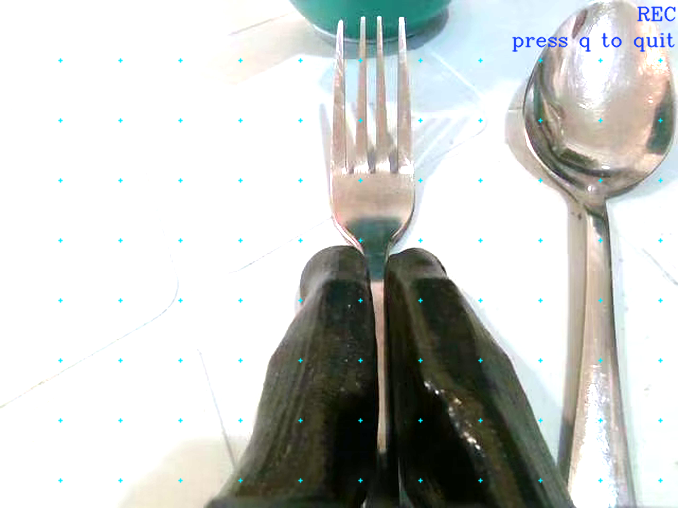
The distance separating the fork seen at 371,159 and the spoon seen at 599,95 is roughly 6.5 centimeters.
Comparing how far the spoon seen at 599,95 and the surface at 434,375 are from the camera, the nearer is the surface at 434,375.
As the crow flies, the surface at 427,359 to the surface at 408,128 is 9.2 centimeters.
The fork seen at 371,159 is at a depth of 13.3 centimeters.
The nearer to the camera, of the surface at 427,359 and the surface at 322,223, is the surface at 427,359.
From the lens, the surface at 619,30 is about 11.6 centimeters away.
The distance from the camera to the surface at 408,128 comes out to 13.7 centimeters.
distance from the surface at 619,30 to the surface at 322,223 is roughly 9.5 centimeters
